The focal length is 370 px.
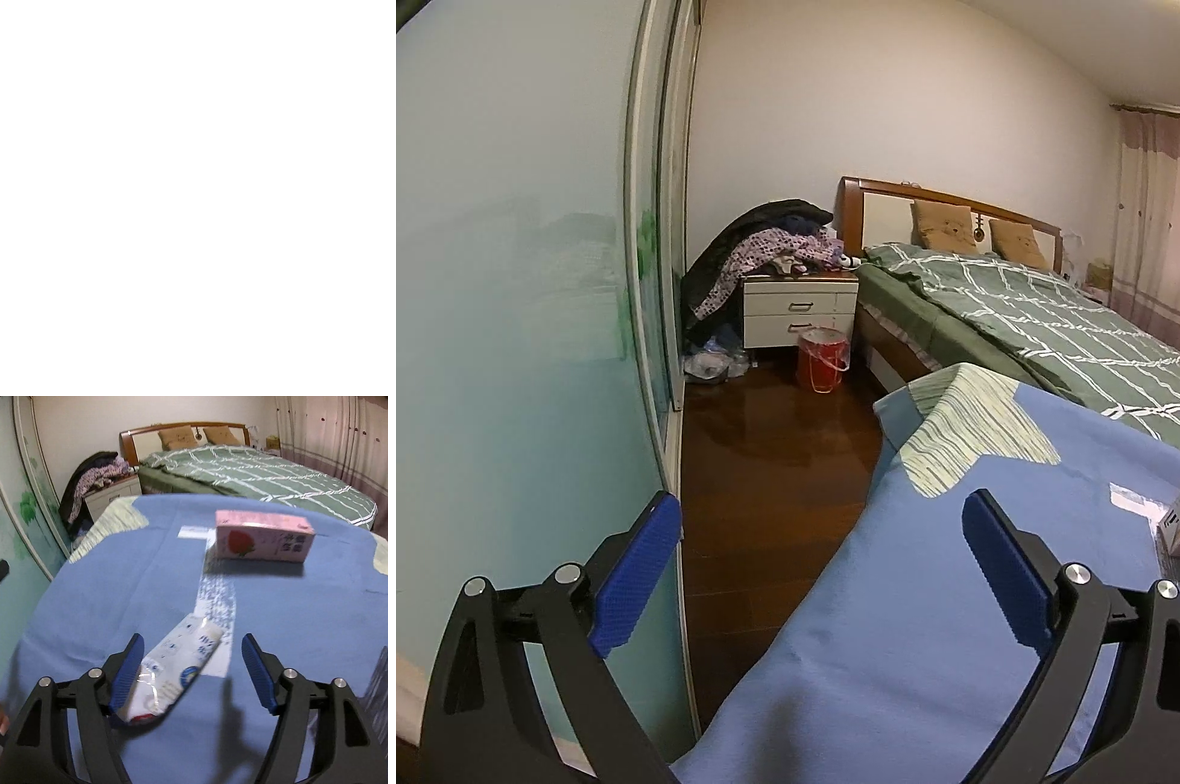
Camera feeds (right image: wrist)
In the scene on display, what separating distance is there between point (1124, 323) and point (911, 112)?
6.066 ft

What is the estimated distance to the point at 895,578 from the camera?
0.177 m

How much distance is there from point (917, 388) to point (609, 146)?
535 mm

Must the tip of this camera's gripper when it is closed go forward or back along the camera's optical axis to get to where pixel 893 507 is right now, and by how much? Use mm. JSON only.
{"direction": "forward", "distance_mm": 92}

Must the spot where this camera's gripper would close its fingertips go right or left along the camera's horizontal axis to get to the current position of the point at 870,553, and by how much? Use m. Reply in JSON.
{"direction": "right", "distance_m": 0.036}

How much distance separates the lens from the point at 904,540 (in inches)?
7.80

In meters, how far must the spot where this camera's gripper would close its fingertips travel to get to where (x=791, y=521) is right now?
1.069

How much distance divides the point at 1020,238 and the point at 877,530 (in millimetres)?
2606

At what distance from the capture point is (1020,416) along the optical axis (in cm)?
29.0

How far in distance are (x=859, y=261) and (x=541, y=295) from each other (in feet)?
6.169

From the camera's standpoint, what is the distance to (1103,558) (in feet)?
0.535

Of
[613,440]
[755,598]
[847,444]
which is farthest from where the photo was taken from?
[847,444]

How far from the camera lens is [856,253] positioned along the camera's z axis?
200.1cm

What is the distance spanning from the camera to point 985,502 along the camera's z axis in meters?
0.091

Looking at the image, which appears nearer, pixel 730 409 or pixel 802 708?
pixel 802 708

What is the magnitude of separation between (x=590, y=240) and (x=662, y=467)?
0.582m

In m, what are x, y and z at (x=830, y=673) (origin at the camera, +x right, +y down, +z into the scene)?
(0.016, 0.127, 0.131)

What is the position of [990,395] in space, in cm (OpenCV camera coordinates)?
(19.0, 0.3, 31.2)

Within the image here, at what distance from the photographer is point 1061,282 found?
6.270 feet

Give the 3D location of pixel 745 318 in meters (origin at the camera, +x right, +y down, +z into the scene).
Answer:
(-0.207, -0.350, 1.760)

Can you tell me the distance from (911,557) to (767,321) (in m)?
1.666

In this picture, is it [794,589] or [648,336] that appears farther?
[648,336]

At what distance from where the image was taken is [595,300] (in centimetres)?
42.9

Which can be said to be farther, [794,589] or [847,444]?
[847,444]

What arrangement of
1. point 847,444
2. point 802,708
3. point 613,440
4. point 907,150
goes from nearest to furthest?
point 802,708, point 613,440, point 847,444, point 907,150

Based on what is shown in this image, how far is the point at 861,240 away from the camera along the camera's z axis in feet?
6.498

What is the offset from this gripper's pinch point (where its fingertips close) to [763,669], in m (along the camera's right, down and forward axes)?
(-0.023, 0.091, 0.006)
